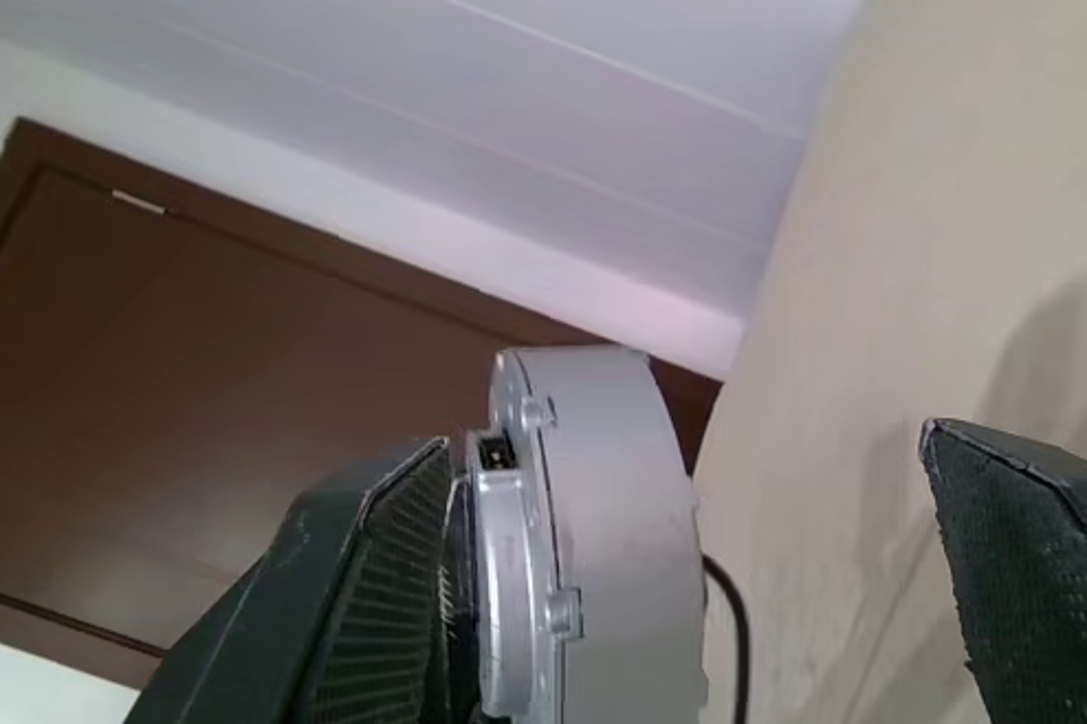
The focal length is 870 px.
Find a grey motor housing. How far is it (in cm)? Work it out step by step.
Position in the image: (588, 562)
Edge pixels: (479, 585), (701, 572)
Span in pixels = √((701 − 479)² + (585 − 572)²) = 222 px
True span ≈ 3.4 cm
Depth = focal length × true span ÷ span in pixels = 870 × 3.4 ÷ 222 = 13.3 cm
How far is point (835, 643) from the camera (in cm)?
31.3
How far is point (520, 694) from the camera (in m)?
0.135
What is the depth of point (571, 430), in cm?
13.3
